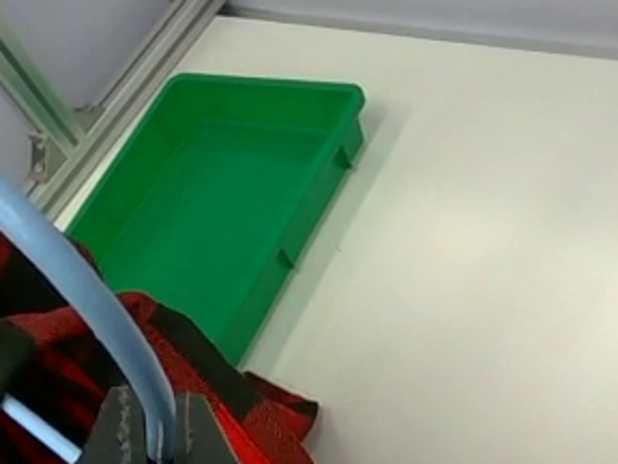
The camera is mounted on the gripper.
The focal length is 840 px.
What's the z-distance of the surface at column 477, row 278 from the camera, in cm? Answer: 73.4 cm.
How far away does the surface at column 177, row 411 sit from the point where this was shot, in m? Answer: 0.125 m.
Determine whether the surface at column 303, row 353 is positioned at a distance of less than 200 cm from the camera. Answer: Yes.
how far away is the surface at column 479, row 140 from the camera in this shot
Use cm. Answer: 82.9 cm.
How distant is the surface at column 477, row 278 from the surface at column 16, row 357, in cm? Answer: 58.2 cm.
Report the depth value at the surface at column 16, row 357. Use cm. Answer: 19.1 cm.
